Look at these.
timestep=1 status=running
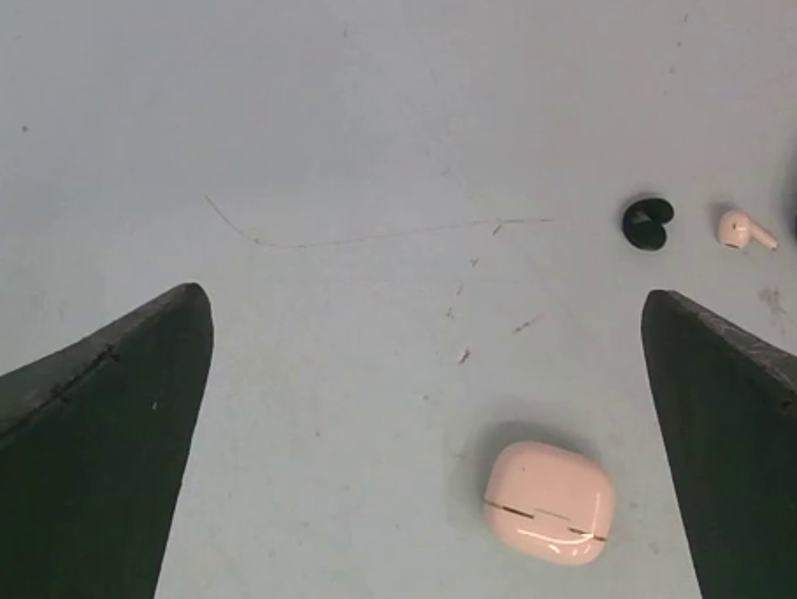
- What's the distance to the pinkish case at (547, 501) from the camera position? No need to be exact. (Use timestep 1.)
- 31 centimeters.
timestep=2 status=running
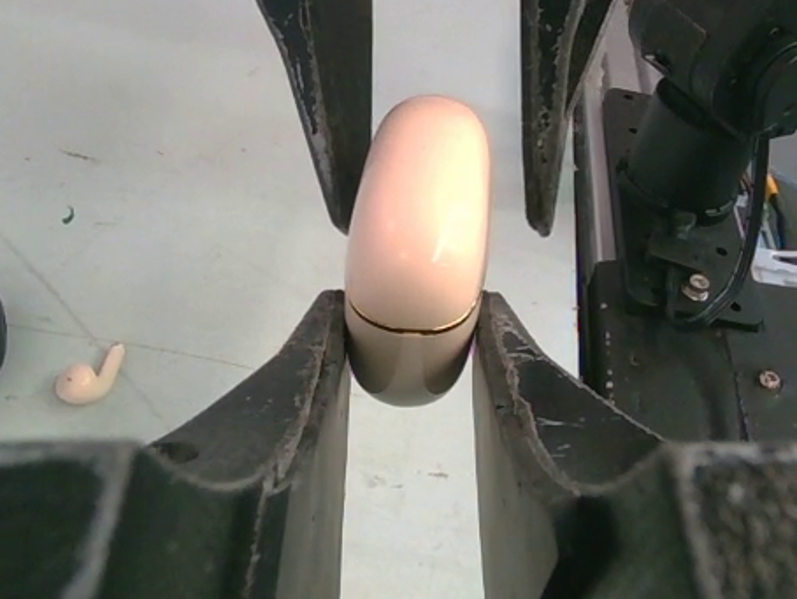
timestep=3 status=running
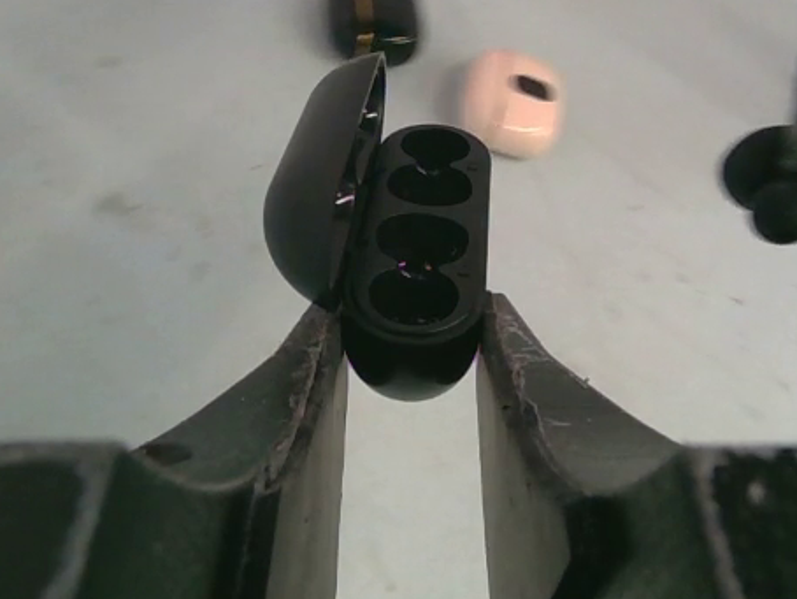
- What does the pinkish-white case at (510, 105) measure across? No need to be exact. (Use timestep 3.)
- 4 centimeters.
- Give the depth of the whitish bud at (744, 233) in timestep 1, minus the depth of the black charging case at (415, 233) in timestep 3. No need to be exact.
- 23 centimeters.
